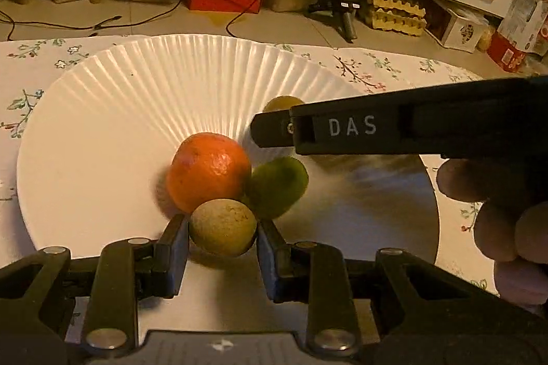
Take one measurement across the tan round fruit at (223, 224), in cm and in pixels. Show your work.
Real size ≈ 2.3 cm
Edge pixels: (223, 198), (223, 257)
Apparent size = 257 − 198 = 59 px
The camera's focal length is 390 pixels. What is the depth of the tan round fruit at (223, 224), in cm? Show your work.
Distance = focal length × real size / apparent size = 390 × 2.3 / 59 = 15.2 cm
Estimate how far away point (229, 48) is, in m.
0.256
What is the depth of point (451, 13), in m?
1.303
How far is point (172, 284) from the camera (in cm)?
10.4
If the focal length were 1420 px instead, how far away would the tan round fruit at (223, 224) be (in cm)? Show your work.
Distance = focal length × real size / apparent size = 1420 × 2.3 / 59 = 55.4 cm
